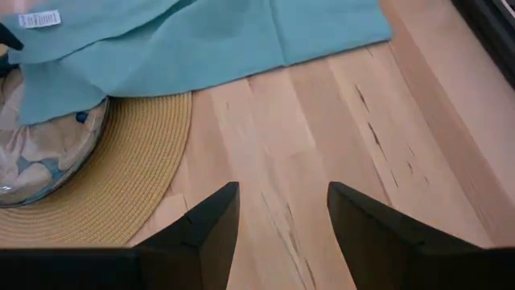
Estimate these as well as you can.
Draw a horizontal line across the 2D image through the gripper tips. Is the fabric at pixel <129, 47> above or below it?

above

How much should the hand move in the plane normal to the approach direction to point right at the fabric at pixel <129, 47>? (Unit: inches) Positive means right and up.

(-6.5, 2.3)

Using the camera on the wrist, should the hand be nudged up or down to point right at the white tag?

up

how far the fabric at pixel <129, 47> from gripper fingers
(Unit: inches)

11.5

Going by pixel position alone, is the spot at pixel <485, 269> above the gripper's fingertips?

no

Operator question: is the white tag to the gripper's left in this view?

yes

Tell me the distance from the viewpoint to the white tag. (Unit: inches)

12.5

